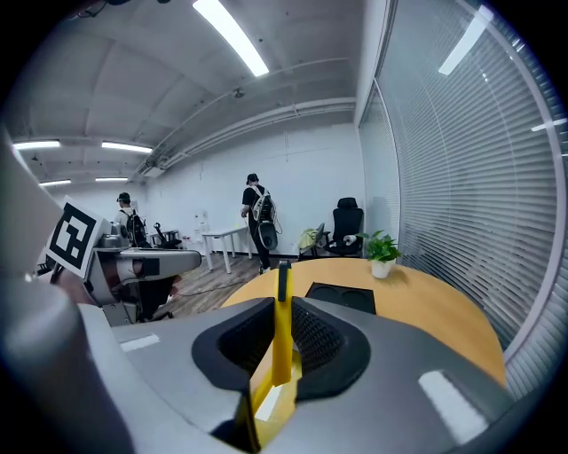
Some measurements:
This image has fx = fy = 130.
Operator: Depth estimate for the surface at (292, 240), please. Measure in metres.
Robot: 2.694 m.
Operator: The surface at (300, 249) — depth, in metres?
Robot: 2.105 m.
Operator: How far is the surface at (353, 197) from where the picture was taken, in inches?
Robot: 83.4 in.
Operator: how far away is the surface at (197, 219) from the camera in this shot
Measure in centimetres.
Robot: 312.3 cm.
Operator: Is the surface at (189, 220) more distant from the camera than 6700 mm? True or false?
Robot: False.
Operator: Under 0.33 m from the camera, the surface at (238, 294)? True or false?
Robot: False.
